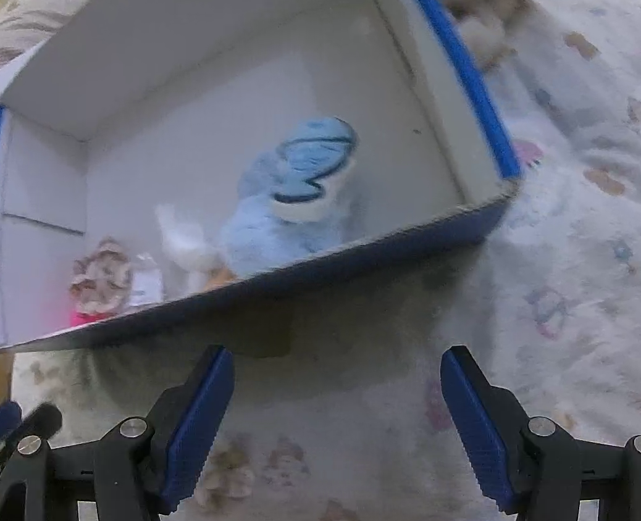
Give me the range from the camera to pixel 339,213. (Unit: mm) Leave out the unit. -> 195
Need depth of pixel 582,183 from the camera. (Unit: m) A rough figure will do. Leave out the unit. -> 0.18
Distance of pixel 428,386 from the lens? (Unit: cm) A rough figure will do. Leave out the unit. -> 18
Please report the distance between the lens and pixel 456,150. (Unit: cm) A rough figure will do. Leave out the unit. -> 19
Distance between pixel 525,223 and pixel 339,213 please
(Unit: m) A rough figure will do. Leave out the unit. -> 0.10
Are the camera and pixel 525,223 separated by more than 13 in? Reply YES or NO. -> NO
